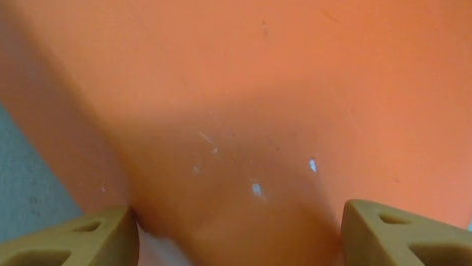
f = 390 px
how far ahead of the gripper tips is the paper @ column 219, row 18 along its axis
2.2 cm
